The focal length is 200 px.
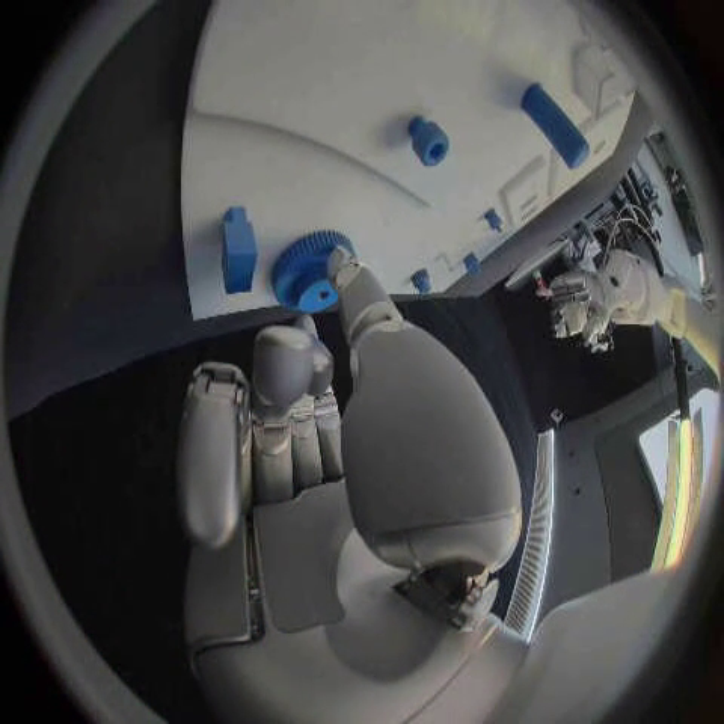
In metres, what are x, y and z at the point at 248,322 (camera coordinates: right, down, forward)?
(-0.096, -0.028, 0.164)

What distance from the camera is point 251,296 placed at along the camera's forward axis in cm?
13.3

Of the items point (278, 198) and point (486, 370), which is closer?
point (278, 198)

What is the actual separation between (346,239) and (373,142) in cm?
6.2

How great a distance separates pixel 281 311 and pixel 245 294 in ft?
0.164

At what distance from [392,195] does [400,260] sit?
0.270 ft

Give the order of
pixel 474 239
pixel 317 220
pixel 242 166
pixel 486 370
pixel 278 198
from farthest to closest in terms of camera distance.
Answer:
pixel 486 370
pixel 474 239
pixel 317 220
pixel 278 198
pixel 242 166

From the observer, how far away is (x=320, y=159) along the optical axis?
71 millimetres

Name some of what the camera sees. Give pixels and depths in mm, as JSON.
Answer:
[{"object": "small blue block", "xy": [237, 249], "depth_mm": 65}]

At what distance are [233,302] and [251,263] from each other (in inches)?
2.78

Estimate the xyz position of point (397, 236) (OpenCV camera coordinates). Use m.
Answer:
(0.032, -0.081, 0.149)

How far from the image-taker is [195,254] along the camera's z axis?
0.257 ft

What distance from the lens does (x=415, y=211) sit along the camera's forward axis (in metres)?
0.131

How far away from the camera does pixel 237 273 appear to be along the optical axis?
0.073 m

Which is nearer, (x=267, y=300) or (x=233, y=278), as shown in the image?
(x=233, y=278)

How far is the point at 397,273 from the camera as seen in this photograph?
0.212 m

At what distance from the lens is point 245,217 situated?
0.238 ft

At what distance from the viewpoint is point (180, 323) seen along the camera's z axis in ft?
0.377
